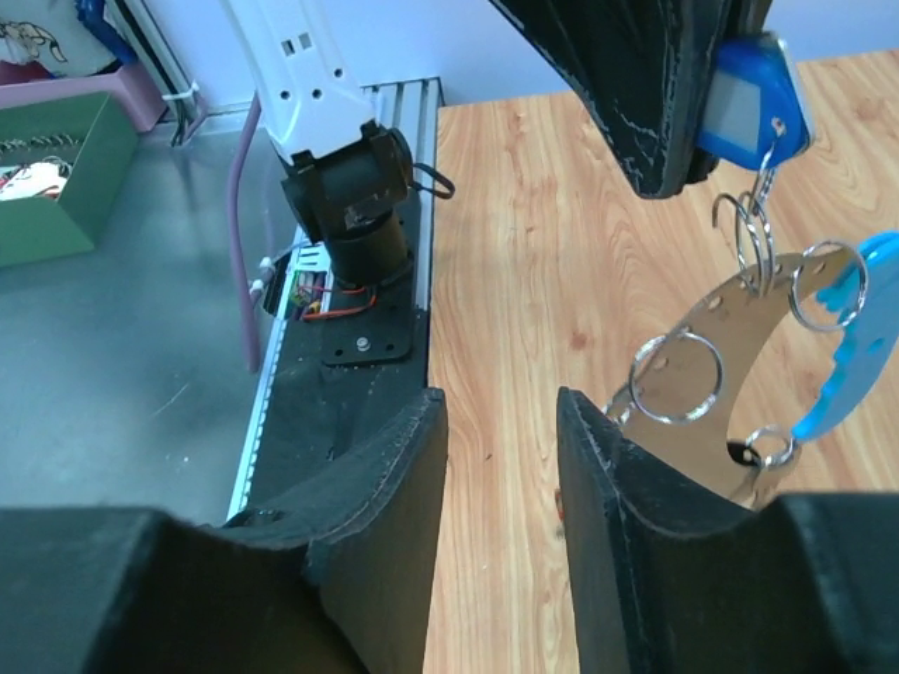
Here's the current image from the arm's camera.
(1) Give the straight-line distance between the blue-tagged key at [757, 122] and the tool tip. Answer in mm.
Solution: ~86 millimetres
